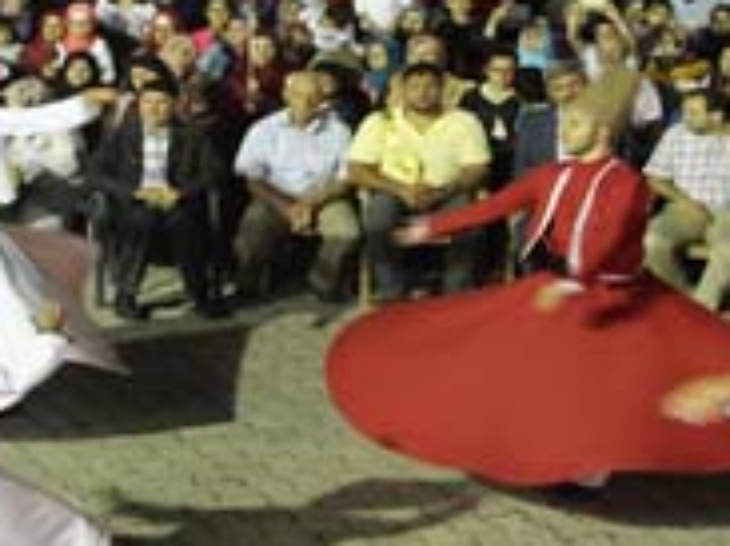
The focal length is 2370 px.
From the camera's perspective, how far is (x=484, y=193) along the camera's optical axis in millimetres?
12101

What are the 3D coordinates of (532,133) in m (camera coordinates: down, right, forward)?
(-0.72, 0.87, 12.32)

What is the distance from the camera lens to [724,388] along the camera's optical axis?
5.15 metres

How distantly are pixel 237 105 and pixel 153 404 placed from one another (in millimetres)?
2942

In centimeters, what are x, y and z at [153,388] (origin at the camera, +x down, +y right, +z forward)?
(52, -96, 1071)

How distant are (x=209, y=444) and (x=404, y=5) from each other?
7896mm

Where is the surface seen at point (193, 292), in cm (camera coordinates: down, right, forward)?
(10, -87, 1201)

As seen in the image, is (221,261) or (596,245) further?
(221,261)

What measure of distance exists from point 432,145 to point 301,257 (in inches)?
54.1

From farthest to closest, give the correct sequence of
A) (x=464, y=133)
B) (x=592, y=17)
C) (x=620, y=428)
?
(x=592, y=17)
(x=464, y=133)
(x=620, y=428)

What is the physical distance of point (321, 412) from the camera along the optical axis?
10.3 meters

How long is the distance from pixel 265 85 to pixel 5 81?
151 cm

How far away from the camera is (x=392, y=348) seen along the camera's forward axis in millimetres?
9347

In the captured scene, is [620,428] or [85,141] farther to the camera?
[85,141]

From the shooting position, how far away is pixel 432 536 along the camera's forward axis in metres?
8.67

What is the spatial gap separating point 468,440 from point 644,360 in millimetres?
707

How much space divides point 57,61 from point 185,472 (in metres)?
4.57

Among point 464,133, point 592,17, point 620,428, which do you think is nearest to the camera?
point 620,428

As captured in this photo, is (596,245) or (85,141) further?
(85,141)

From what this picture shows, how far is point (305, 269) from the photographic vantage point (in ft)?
42.3

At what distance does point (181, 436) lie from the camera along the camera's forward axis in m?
9.95

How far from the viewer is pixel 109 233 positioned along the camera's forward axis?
39.5 feet

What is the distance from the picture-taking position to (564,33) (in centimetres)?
1566
